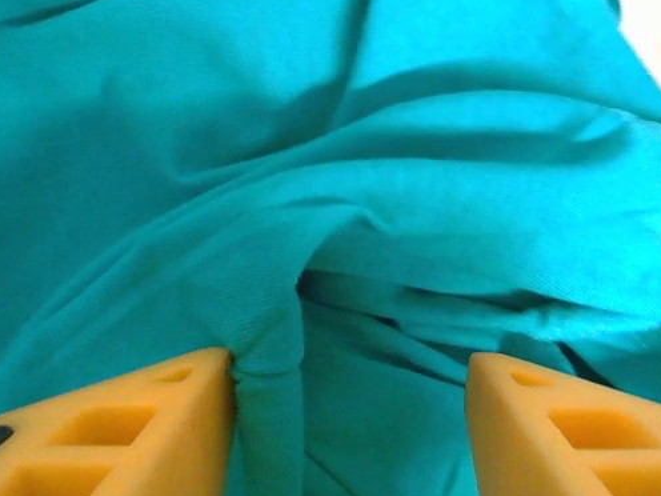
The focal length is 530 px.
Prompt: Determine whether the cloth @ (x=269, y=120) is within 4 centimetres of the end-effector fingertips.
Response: no

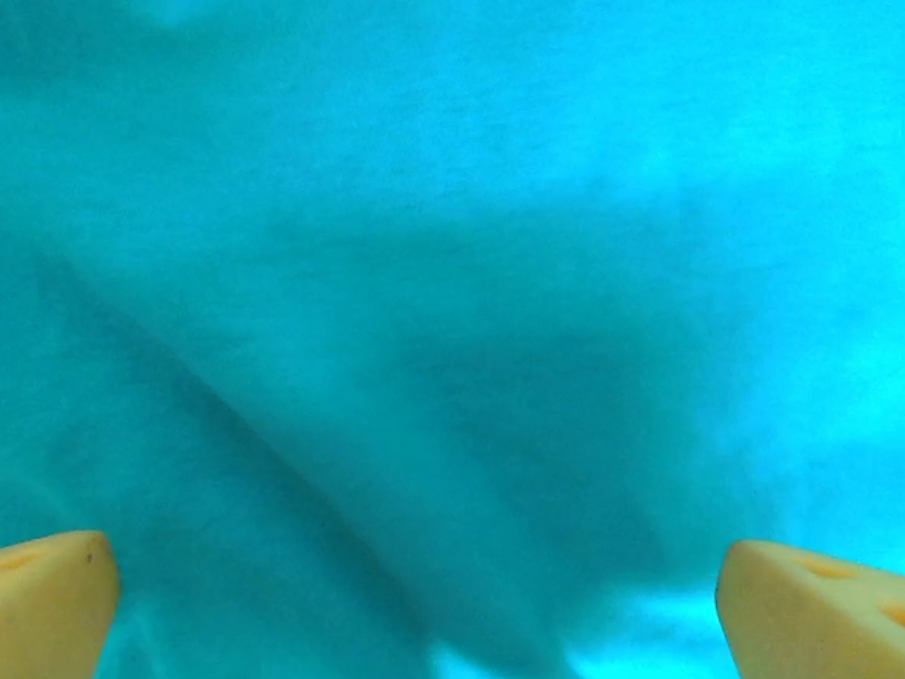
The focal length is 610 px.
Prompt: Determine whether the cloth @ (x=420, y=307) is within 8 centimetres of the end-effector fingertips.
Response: yes

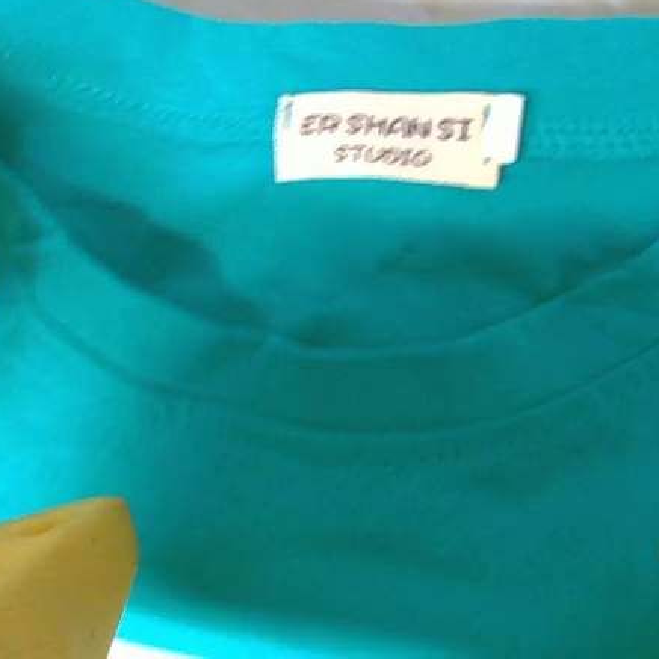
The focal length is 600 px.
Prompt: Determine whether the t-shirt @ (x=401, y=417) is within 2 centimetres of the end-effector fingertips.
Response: no

